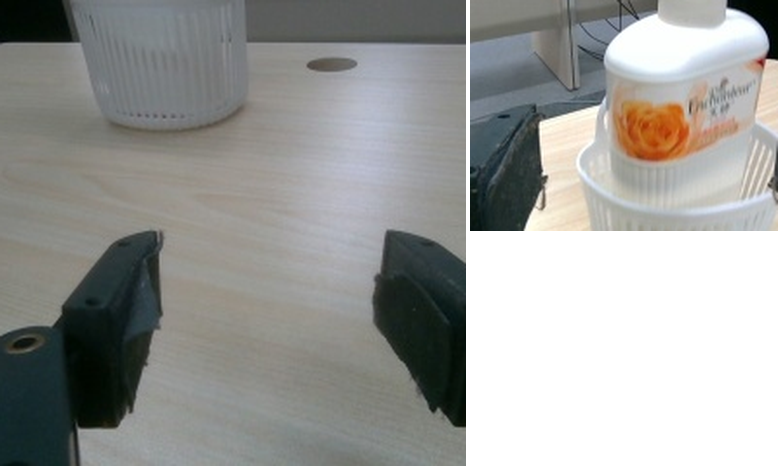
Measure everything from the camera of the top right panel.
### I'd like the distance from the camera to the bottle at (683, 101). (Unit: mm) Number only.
189

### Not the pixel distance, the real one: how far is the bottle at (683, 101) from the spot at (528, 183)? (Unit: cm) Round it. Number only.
11

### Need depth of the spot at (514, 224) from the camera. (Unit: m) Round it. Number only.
0.08

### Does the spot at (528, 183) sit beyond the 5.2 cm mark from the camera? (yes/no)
Yes.

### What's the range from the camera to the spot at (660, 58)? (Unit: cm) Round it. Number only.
18

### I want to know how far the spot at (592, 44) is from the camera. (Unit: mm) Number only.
2109

